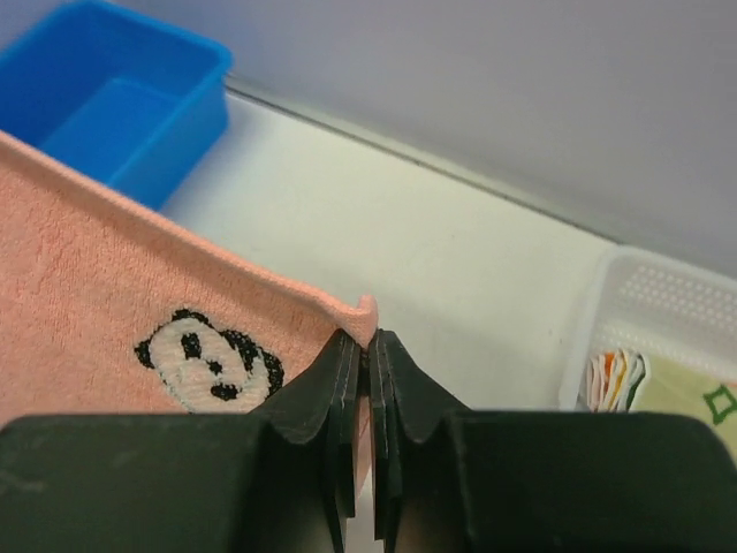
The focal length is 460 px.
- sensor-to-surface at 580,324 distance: 46.7 cm
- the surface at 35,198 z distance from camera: 17.1 cm
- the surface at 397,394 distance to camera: 8.7 cm
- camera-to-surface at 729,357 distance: 54.0 cm
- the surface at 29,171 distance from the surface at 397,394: 16.6 cm
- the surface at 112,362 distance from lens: 17.3 cm
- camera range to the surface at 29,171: 16.7 cm
